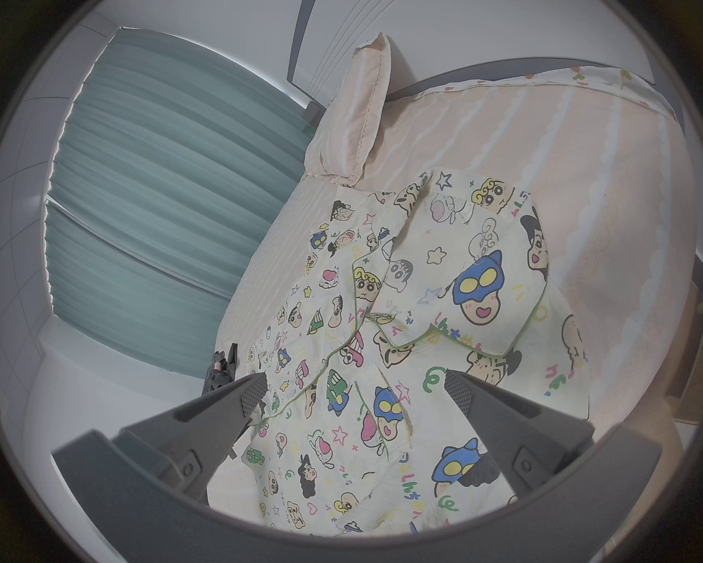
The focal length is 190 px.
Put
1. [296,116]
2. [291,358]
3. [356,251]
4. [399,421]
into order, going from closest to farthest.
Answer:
1. [399,421]
2. [356,251]
3. [291,358]
4. [296,116]

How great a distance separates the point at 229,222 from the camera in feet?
4.469

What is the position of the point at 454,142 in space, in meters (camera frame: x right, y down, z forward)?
(0.166, -0.224, 0.240)

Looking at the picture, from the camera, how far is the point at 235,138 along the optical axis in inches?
42.17

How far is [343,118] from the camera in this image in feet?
1.325

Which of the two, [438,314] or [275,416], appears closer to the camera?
[438,314]

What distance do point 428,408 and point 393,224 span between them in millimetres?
209

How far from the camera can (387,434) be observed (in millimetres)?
150

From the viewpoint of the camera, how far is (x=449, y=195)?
0.661 feet

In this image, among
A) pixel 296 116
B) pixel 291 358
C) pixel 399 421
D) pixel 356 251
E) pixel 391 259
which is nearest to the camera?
pixel 399 421

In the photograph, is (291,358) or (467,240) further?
(291,358)

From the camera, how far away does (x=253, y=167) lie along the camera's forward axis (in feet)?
4.054

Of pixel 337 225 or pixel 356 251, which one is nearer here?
pixel 356 251

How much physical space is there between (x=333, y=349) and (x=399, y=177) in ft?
1.017

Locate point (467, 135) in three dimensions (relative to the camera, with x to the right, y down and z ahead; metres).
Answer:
(0.183, -0.232, 0.224)

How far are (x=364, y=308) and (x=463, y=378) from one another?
0.160 m

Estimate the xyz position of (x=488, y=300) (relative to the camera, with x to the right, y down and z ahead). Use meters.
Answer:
(0.100, 0.013, 0.121)

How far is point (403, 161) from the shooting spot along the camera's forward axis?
324 millimetres

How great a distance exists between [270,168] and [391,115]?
1.200m

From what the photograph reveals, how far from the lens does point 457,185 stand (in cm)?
19.1

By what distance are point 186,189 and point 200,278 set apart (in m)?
0.790

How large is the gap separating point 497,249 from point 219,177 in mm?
1722

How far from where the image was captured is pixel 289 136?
123.6cm
